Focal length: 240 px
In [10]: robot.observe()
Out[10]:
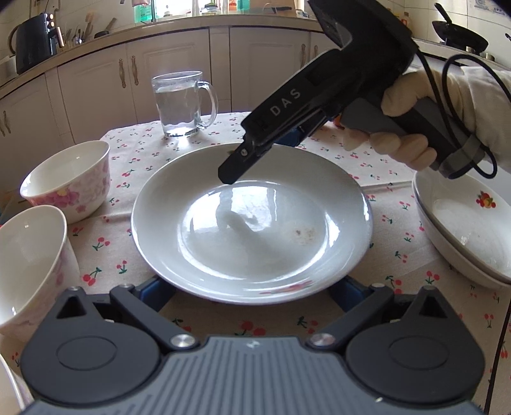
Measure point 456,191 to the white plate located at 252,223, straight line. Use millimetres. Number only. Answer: 258
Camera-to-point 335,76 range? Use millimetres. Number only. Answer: 113
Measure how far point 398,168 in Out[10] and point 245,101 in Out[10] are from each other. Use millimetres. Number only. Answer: 911
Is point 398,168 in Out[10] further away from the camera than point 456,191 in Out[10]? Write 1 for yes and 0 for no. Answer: 1
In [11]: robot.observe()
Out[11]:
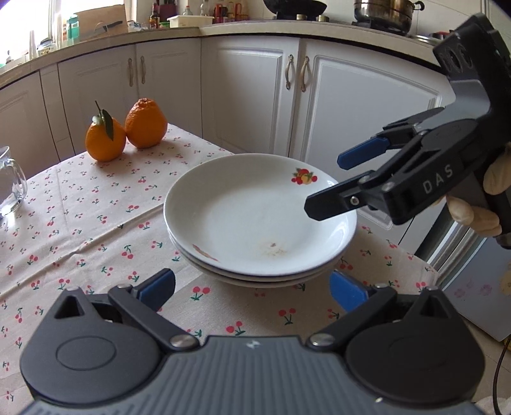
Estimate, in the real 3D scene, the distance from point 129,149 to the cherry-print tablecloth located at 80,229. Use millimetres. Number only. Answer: 221
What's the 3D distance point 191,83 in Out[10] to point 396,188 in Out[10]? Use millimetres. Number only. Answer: 307
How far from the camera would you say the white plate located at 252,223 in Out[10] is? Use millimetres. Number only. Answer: 185
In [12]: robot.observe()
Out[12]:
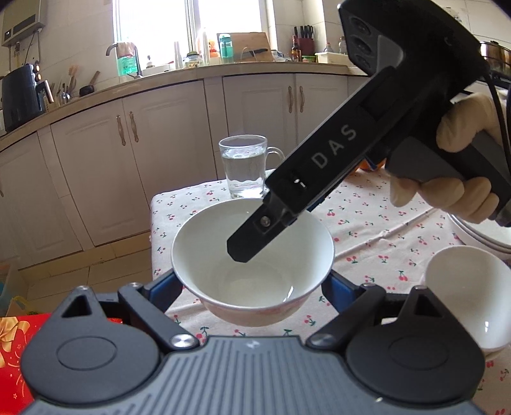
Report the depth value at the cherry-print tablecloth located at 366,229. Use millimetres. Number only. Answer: 304
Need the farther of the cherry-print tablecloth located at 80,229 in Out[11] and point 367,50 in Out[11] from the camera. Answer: point 367,50 in Out[11]
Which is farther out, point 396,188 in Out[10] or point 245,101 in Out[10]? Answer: point 245,101 in Out[10]
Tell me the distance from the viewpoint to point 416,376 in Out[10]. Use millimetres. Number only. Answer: 38
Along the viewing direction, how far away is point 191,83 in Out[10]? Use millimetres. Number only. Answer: 296
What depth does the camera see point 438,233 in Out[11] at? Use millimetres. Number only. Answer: 665
